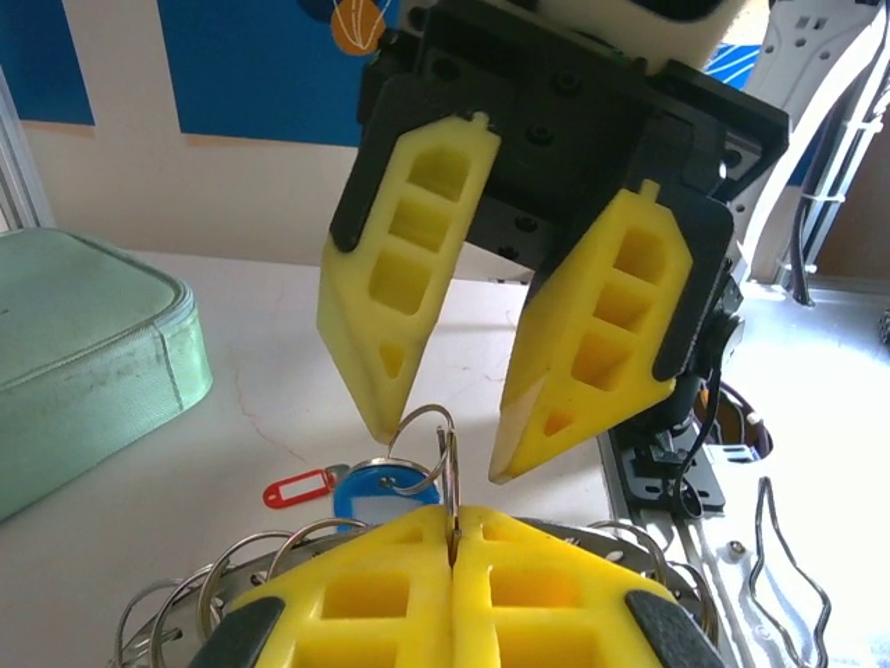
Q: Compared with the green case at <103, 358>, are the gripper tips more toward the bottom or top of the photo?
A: bottom
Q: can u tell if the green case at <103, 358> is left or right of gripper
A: left
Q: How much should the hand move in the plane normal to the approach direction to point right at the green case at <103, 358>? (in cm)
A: left 23.1 centimetres, then down 9.9 centimetres
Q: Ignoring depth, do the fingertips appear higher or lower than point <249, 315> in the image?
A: lower
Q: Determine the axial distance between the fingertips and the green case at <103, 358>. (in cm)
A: 24.7 centimetres
